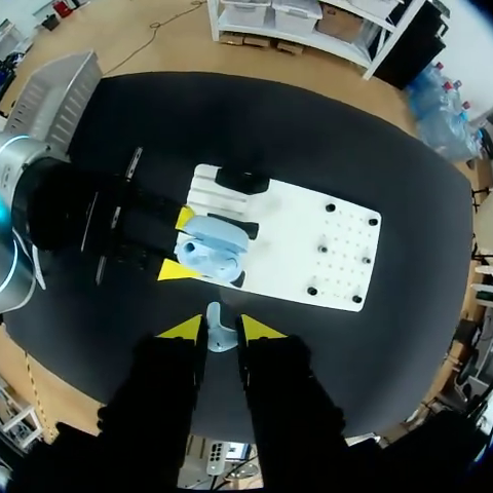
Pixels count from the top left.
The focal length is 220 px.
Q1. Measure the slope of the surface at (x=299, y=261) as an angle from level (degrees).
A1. 0

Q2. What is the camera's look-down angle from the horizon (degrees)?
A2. 87

